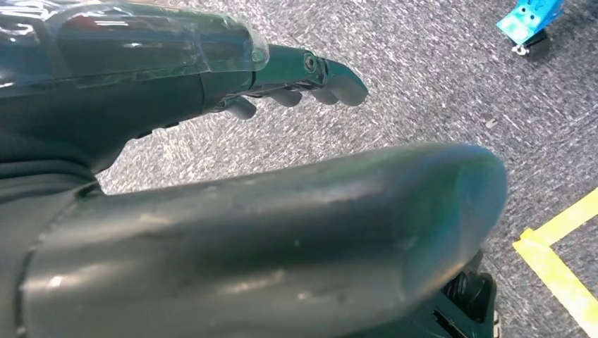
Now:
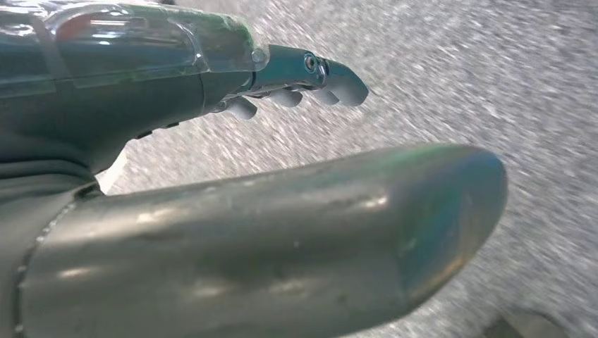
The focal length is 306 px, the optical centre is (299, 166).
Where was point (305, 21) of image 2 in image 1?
out of view
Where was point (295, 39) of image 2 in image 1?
out of view
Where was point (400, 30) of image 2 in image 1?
out of view
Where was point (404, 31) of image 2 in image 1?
out of view
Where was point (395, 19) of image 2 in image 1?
out of view
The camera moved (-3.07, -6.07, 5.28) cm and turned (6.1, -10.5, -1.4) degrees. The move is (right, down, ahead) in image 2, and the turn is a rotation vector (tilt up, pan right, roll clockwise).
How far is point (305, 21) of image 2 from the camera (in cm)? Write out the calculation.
In image 1: out of view, so can't triangulate
Depth ≈ 64.5 cm
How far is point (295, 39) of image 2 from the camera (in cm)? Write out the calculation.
In image 1: out of view, so can't triangulate
Depth ≈ 65.2 cm
